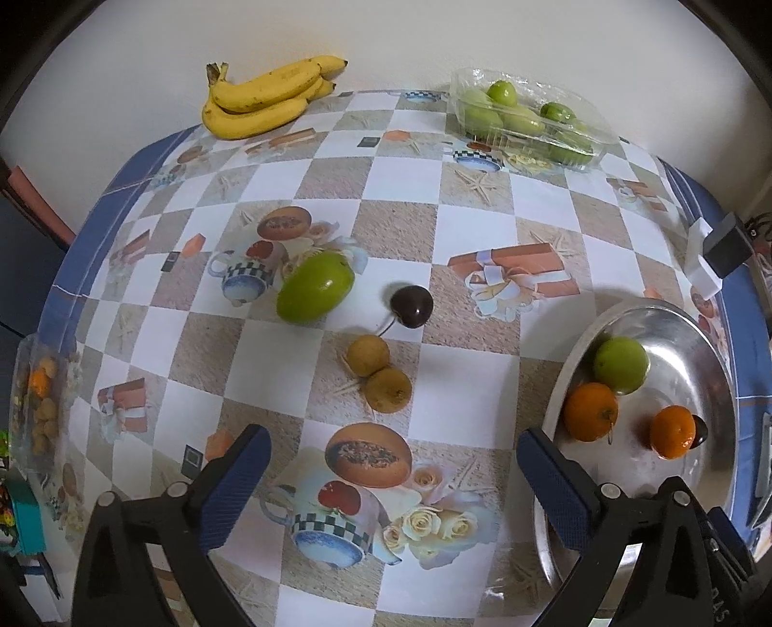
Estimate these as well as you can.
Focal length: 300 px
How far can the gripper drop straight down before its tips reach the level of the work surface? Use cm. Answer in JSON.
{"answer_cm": 4.7}
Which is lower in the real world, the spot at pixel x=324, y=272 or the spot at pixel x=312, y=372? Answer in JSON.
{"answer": "spot at pixel x=312, y=372"}
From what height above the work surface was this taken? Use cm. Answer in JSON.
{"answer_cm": 18.2}
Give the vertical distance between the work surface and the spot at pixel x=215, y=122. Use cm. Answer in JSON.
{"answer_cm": 3.6}
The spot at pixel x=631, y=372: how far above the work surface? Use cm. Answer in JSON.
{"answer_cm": 3.2}
